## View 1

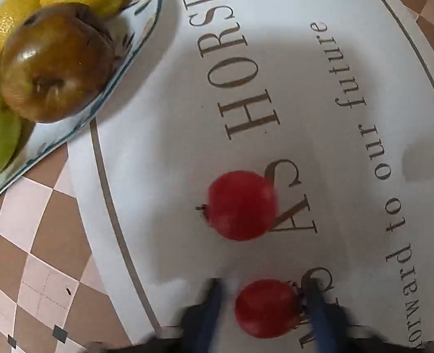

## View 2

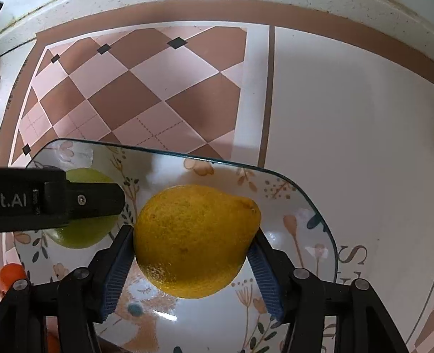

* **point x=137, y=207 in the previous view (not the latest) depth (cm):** 13.1
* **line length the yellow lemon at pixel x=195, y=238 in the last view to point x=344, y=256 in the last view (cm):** 12.8
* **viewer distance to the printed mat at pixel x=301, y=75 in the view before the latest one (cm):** 13.2
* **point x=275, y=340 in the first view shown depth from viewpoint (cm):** 11.5
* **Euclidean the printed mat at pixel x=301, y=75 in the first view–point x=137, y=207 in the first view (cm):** 11.6
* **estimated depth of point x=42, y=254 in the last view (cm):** 15.6
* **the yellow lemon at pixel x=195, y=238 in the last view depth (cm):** 8.3
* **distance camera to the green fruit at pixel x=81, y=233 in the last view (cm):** 12.0
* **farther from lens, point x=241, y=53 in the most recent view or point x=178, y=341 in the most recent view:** point x=241, y=53 in the most recent view
